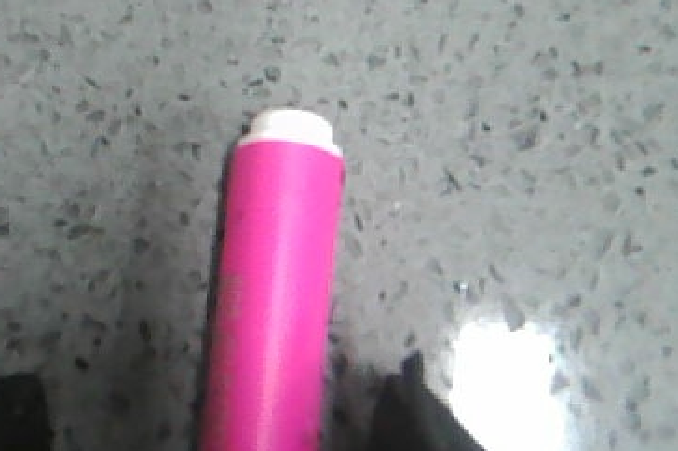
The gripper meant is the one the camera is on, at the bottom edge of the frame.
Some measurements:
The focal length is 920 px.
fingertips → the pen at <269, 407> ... 9 mm
